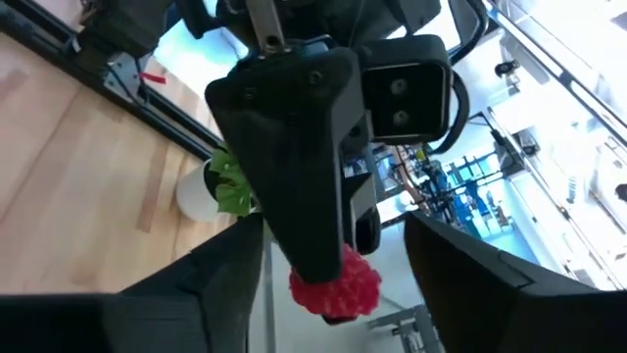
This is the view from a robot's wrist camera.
how far is it point [399, 291] to point [30, 114]
(in m) Just the number.
4.02
I'm wondering how far point [574, 207] is from point [44, 281]. (in m) Just the number.
5.39
How far back from the lens is point [30, 114]? (in m) Just the number.
0.41
Which of point [378, 151] and point [44, 281] is at the greater distance from the camera?
point [378, 151]
From the camera's point of view, is point [498, 261] or point [574, 207] farther away?
point [574, 207]
Give me the range from the camera to point [399, 291]. (in m) Just the number.
3.86
For the log: distance between point [378, 151] and point [466, 143]? (in m) Just the number.
1.42
what depth is point [466, 143] at
(in m) Just the number.
4.42
